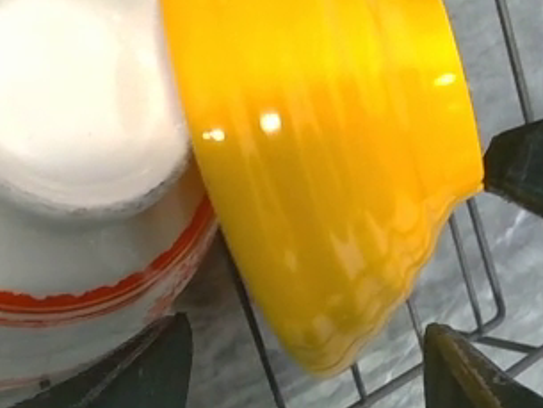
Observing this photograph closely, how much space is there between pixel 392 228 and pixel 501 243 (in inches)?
7.27

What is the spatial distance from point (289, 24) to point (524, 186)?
0.223ft

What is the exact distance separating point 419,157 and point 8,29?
77 millimetres

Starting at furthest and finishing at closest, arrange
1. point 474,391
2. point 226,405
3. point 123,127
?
point 226,405, point 123,127, point 474,391

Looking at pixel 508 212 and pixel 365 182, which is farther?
pixel 508 212

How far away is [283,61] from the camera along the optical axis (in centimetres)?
12.8

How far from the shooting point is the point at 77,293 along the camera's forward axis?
123 millimetres

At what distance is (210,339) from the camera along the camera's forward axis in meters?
0.223

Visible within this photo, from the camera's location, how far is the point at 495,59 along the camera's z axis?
1.032 ft

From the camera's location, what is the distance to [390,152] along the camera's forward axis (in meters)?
0.135

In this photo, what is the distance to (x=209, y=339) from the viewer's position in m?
0.222

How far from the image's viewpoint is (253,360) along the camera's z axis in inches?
9.08

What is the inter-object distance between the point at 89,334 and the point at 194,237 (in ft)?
0.091

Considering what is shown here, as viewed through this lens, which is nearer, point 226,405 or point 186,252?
point 186,252

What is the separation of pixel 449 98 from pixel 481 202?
171mm

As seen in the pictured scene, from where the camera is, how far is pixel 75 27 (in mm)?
121

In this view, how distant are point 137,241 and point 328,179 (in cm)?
3.7

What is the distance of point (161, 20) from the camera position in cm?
12.8

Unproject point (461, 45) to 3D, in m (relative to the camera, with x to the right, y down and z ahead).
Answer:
(0.083, -0.069, 0.302)

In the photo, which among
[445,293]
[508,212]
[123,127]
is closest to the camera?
[123,127]

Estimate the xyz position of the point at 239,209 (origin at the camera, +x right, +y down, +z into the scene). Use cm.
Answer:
(-0.6, 0.1, 12.9)

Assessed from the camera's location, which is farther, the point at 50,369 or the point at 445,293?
the point at 445,293

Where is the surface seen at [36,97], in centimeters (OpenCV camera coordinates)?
(-3.7, -1.7, 11.5)
